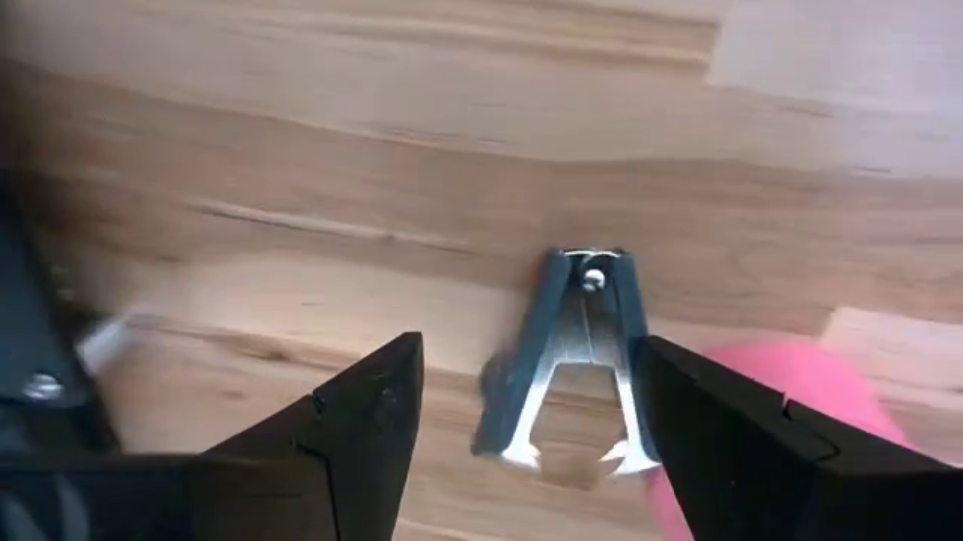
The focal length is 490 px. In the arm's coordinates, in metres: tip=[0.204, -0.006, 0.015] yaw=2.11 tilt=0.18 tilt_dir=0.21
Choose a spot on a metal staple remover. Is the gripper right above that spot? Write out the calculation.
Metal staple remover: at (572, 353)
Going straight down, the gripper lands at: (528, 316)
Gap right in the picture ~ 0.012 m
Gap up in the picture ~ -0.012 m
Picture right, in the arm's axes = (cos(yaw), sin(yaw)) = (cos(2.11), sin(2.11)) = (-0.513, 0.858)
Picture up, in the arm's axes = (-sin(yaw), cos(yaw)) = (-0.858, -0.513)
Move = gap right * picture right + gap up * picture up = 0.012 * (-0.513, 0.858) + (-0.012) * (-0.858, -0.513) = (0.004, 0.016) m
Target = tip + move = (0.204, -0.006) + (0.004, 0.016) = (0.208, 0.010) m
Length of the move = sqrt(0.004**2 + 0.016**2) = 0.016 m
Lined up (within 0.02 m)? 0.016 < 0.02, so yes
